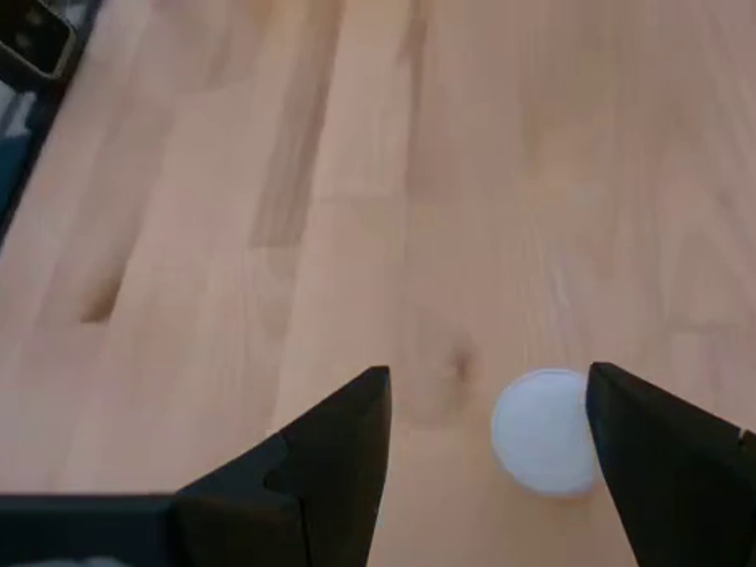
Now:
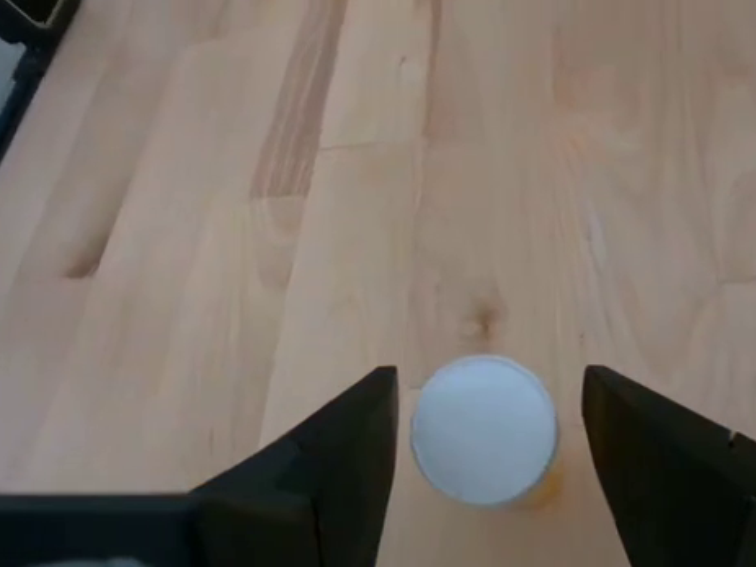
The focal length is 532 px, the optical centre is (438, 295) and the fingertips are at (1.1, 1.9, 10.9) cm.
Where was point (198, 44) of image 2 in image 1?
[198, 94]
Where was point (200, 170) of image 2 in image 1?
[203, 219]
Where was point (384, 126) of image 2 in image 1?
[371, 179]
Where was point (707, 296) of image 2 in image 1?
[655, 344]
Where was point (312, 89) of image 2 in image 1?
[305, 141]
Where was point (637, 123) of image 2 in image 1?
[597, 180]
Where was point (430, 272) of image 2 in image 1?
[412, 319]
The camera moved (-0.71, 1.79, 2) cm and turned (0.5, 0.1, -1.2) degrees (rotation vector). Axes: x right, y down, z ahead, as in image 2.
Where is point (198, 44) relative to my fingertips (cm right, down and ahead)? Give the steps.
In image 1: (198, 94)
Lens distortion: small
Corrected for the turn = (198, 94) rotated by (-0.5, -0.1, 1.2) degrees = (202, 94)
Disparity in y = 94 - 44 = 50 px
Pixels from centre = 94 - 295 = -201 px
Depth = (focal length * move down - pixels from centre * move ahead) / disparity = (532 * 1.79 - (-201) * 2) / 50 = (952.28 - (-402)) / 50 = 1354.28 / 50 = 27.1 cm
Right of the camera ≈ -12.3 cm
Down from the camera ≈ -12.9 cm
Offset = (right, down, depth) - fingertips = (-12.3, -12.9, 27.1) - (1.1, 1.9, 10.9) = (-13.4, -14.8, 16.2) cm
Is that point where the fingertips would close? no
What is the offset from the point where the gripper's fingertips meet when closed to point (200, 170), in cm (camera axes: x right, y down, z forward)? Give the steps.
In image 1: (203, 219)
Lens distortion: small
Corrected for the turn = (203, 219) rotated by (-0.5, -0.1, 1.2) degrees = (204, 219)
Disparity in y = 219 - 170 = 49 px
Pixels from centre = 219 - 295 = -76 px
Depth = (focal length * move down - pixels from centre * move ahead) / disparity = (532 * 1.79 - (-76) * 2) / 49 = (952.28 - (-152)) / 49 = 1104.28 / 49 = 22.5 cm
Right of the camera = (x - centre x) * depth / focal length = (200 - 438) * 22.5 / 532 = -10.1 cm
Down from the camera = (y - centre y) * depth / focal length = (170 - 295) * 22.5 / 532 = -5.3 cm
Offset = (right, down, depth) - fingertips = (-10.1, -5.3, 22.5) - (1.1, 1.9, 10.9) = (-11.2, -7.2, 11.6) cm
Is that point where the fingertips would close? no
